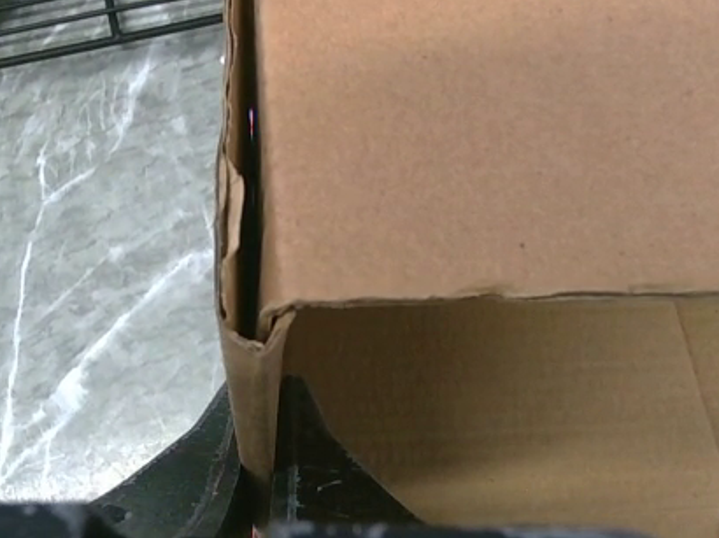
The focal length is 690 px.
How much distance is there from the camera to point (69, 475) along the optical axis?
281 millimetres

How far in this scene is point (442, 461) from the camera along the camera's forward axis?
169mm

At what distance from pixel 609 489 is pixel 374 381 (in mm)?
63

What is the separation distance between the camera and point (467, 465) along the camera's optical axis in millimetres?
169

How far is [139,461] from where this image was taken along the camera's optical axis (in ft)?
0.940

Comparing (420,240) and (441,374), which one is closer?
(420,240)

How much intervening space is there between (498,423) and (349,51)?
0.396 ft

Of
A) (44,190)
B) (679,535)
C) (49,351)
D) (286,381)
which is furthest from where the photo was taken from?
(44,190)

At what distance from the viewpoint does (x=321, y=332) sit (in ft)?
0.561

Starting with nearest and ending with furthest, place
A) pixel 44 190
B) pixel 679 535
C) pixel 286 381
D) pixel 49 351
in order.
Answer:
pixel 286 381 → pixel 679 535 → pixel 49 351 → pixel 44 190

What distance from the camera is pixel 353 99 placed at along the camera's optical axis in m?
0.072

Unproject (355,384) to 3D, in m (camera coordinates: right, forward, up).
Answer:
(-0.001, 0.171, -0.029)

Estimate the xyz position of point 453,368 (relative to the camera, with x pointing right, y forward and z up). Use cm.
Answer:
(2.3, 17.4, -2.5)

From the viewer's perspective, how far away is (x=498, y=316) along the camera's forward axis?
0.177m

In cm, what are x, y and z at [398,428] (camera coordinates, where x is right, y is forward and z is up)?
(1.0, 17.0, -4.0)

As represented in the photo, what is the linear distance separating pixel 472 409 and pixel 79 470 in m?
0.191

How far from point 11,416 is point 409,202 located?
28.1cm

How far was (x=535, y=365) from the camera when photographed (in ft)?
0.579

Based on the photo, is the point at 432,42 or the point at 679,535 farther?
the point at 679,535

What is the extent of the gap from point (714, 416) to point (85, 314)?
0.827ft

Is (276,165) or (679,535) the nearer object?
(276,165)

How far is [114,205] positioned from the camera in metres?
0.327
